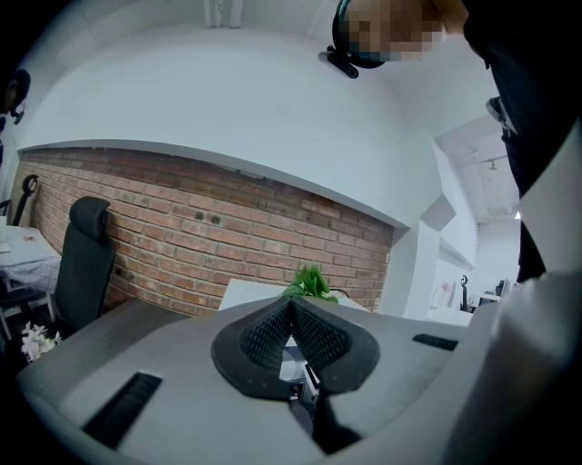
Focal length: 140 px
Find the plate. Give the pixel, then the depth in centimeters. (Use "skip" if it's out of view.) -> skip
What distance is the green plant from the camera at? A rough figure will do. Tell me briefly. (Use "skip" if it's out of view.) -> Close to 31 centimetres.
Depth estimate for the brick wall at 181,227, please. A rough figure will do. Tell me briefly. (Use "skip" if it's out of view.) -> It's roughly 47 centimetres from the lens.
